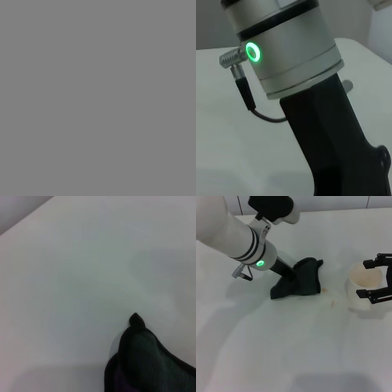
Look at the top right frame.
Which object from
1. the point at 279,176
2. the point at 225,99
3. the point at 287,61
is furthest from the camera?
the point at 225,99

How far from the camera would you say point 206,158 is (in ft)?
1.67

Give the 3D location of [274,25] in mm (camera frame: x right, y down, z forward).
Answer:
(-12, -44, 289)

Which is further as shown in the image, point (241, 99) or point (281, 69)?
point (241, 99)

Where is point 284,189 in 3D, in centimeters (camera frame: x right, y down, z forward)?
(-0.9, 9.1, 46.8)

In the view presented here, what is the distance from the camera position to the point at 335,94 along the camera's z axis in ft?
1.02

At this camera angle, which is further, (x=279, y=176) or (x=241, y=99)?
(x=241, y=99)

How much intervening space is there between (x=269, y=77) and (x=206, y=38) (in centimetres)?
173.4

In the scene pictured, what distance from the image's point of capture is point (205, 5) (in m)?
1.93

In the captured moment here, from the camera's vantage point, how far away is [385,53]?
0.86 m

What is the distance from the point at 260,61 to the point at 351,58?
496 millimetres

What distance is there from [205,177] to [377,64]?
39.1 centimetres

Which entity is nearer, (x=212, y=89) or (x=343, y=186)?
(x=343, y=186)

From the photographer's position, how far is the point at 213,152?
20.51 inches

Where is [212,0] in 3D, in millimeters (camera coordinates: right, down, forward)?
(-332, -395, 1932)

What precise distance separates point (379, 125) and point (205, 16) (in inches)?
58.01

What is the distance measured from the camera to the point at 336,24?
1267mm

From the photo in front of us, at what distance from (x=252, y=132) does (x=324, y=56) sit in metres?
0.28

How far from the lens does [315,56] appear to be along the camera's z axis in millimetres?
299

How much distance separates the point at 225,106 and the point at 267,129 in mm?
79

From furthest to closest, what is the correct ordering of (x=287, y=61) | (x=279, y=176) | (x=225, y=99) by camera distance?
(x=225, y=99) → (x=279, y=176) → (x=287, y=61)

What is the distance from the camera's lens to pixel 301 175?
0.49m

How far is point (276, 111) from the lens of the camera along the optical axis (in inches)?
24.01
